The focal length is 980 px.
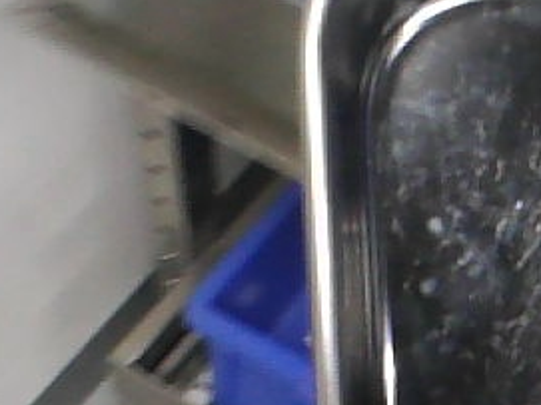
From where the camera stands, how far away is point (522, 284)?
6.03 inches

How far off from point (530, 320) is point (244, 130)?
0.414m

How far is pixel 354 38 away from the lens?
15.2 centimetres

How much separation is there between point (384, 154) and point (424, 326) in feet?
0.093

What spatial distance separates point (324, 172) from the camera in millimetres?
129

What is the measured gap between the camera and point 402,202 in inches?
6.09

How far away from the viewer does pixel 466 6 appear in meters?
0.159

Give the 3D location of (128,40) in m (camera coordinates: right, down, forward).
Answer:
(-0.083, -0.095, 0.582)

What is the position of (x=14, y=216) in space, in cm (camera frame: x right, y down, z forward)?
(-23.6, 1.3, 92.7)

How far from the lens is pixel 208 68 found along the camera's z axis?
1.823ft

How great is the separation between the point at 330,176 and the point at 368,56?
0.035 m

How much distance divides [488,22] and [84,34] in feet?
1.557

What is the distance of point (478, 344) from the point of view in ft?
0.498

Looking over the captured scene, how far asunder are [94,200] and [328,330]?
0.910 metres

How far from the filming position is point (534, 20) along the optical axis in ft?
0.520

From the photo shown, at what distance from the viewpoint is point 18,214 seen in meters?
0.930

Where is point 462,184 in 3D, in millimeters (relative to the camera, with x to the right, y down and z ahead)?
(31, -3, 155)
